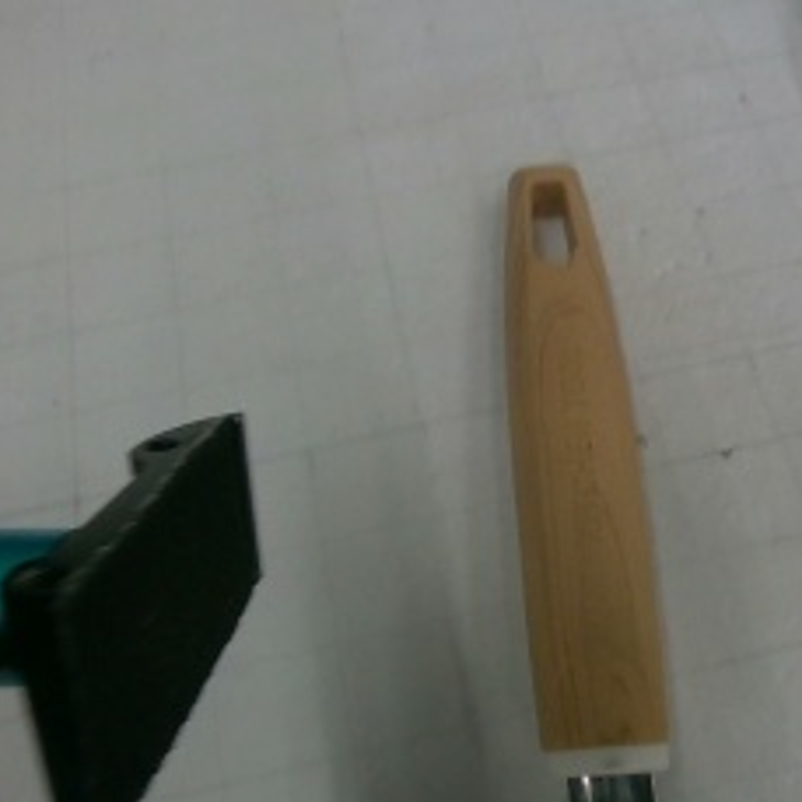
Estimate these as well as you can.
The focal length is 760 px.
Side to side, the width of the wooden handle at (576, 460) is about 2.2 centimetres.
